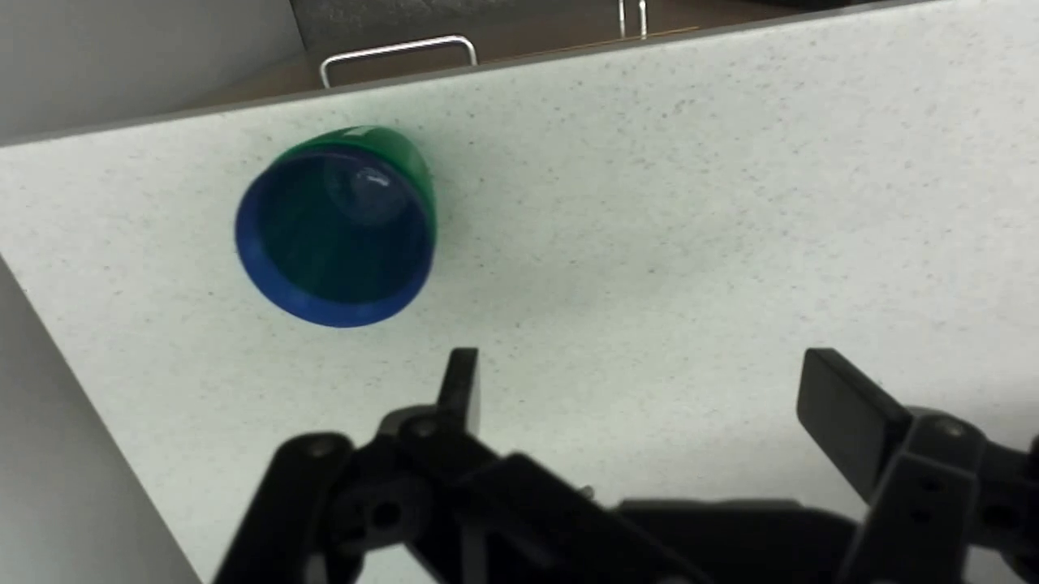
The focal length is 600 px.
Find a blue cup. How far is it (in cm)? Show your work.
Pixel: (274, 272)
Edges: (320, 135), (354, 326)
Span in pixels = sqrt((354 - 320)**2 + (326 - 135)**2) = 194 px
True span ~ 8.6 cm
Depth = focal length * true span / span in pixels = 600 * 8.6 / 194 = 26.6 cm
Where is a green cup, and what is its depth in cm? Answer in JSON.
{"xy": [399, 155], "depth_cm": 26.7}
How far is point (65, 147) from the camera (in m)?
0.314
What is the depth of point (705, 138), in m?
0.322
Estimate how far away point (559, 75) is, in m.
0.304
